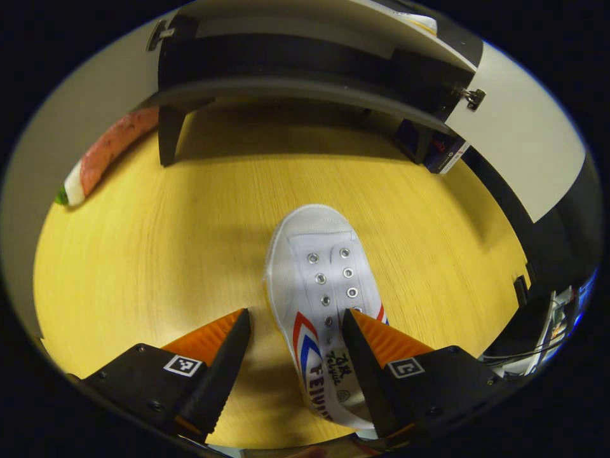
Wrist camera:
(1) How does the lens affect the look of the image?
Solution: Strong fisheye distortion with dark corners.
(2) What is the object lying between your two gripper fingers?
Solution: It is a white lace-up style sneaker with red and blue markings on its side.
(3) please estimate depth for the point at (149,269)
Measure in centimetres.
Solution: 16.2 cm
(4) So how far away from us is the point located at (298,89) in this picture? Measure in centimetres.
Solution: 19.4 cm
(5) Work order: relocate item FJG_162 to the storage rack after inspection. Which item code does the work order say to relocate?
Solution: FJG_162
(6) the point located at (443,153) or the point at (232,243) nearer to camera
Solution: the point at (232,243)
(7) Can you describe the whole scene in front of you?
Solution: A white shoe with red and blue markings rests on a yellowish wood-grain surface, between my black and orange gripper fingers. Behind it is a dark structure with pale panels, and a long reddish object with a white and green end lies at the upper left. The view is rounded and dark at the corners.
